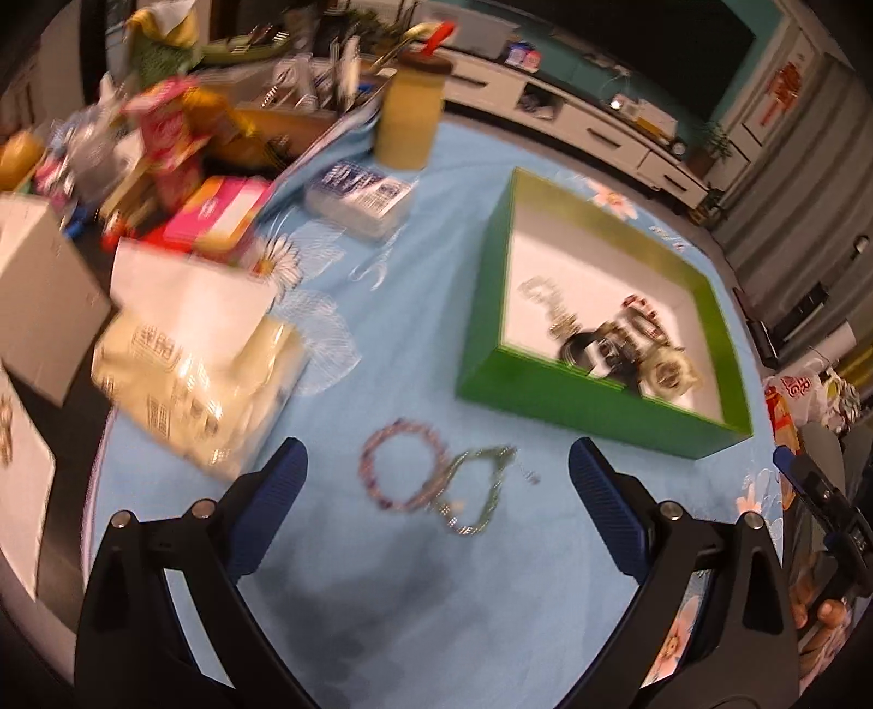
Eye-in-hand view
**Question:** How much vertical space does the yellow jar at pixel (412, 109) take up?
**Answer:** 0.128 m

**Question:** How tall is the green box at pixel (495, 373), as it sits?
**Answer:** 0.067 m

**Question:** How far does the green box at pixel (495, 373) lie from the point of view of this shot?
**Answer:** 0.186 m

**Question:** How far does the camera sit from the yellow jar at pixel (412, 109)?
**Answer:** 0.283 m

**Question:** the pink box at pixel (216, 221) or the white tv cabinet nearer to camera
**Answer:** the pink box

